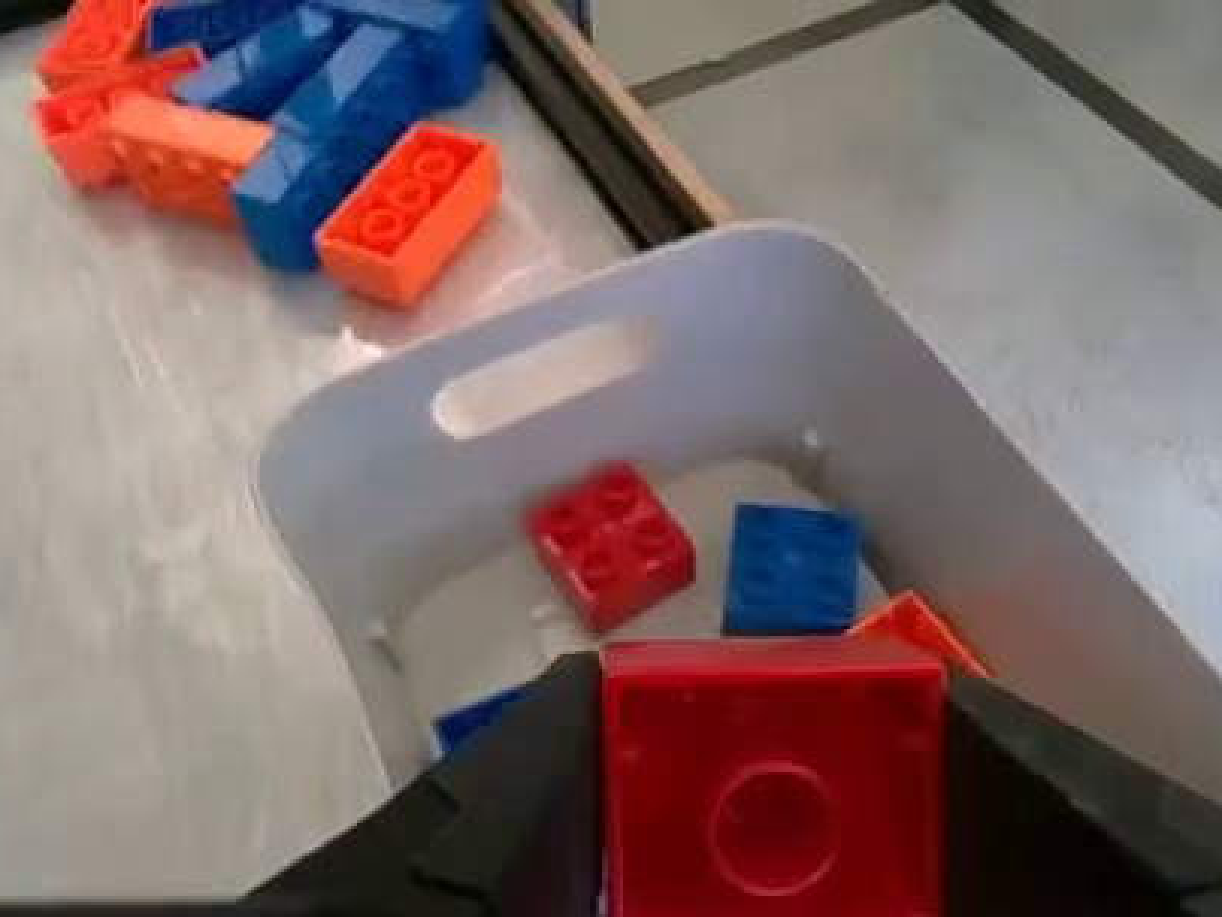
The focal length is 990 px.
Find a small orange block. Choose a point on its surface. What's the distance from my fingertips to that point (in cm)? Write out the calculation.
Where the fingertips would meet: pixel (743, 712), depth ≈ 10.9 cm
Small orange block: pixel (388, 240), depth ≈ 31.4 cm
Forward = object depth − fingertip depth = 31.4 − 10.9 = 20.5 cm
Right of the fingertips ≈ -9.3 cm
Down from the fingertips ≈ -11.6 cm
Straight-line distance = √(forward² + right² + down²) = √(20.5² + (-9.3)² + (-11.6)²) = 25.3 cm
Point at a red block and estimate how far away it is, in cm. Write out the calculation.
Pixel: (772, 736)
Edge pixels: (606, 821), (939, 821)
Size in pixels = 939 − 606 = 333 px
Physical size ≈ 3.1 cm
Depth = focal length × physical size ÷ size in pixels = 990 × 3.1 ÷ 333 = 9.2 cm
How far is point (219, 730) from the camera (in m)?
0.253
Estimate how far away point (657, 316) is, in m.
0.228
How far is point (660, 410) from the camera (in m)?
0.249
